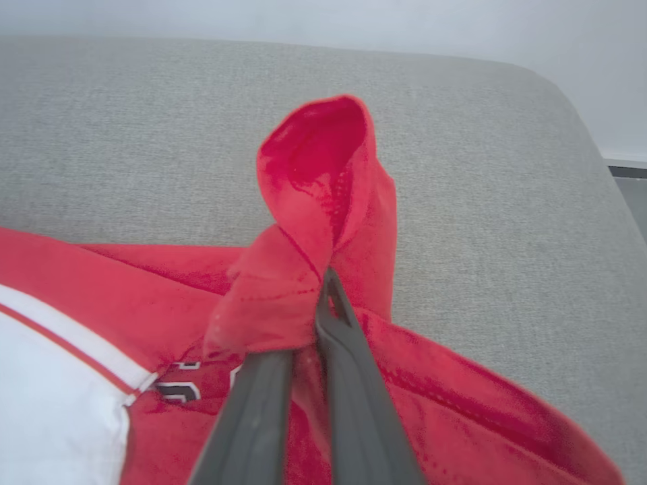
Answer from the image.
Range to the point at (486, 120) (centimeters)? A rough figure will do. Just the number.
33
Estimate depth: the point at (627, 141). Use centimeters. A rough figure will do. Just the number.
67
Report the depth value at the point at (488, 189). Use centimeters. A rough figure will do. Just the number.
28
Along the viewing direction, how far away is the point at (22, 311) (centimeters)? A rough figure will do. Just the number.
17
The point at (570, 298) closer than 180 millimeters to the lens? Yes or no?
no
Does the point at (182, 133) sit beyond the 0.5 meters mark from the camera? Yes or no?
no
